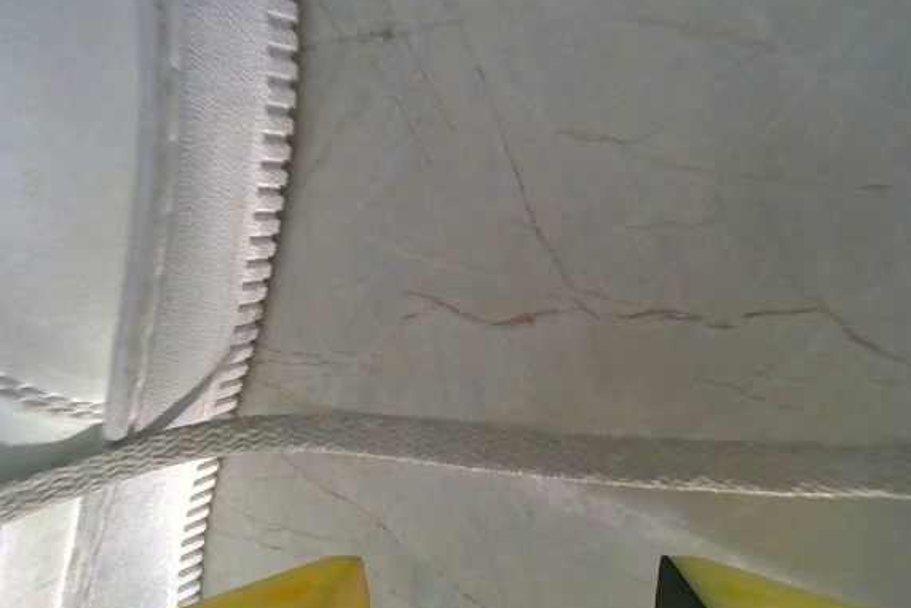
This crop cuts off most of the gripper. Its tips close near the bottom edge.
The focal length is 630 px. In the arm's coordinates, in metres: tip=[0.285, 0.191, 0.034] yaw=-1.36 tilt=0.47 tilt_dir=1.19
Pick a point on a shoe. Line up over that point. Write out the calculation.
Shoe: pixel (147, 80)
Going straight down, the gripper lands at: (562, 521)
Error right in the image ≈ -0.061 m
Error up in the image ≈ 0.077 m
Image right, in the arm's axes = (cos(yaw), sin(yaw)) = (cos(-1.36), sin(-1.36)) = (0.209, -0.978)
Image up, in the arm's axes = (-sin(yaw), cos(yaw)) = (0.978, 0.209)
Move = error right × image right + error up × image up = -0.061 × (0.209, -0.978) + 0.077 × (0.978, 0.209) = (0.063, 0.076) m
Target = tip + move = (0.285, 0.191) + (0.063, 0.076) = (0.348, 0.267) m
Length of the move = √(0.063² + 0.076²) = 0.099 m
Lined up to begin with (within 0.02 m)? 0.099 ≥ 0.02, so no
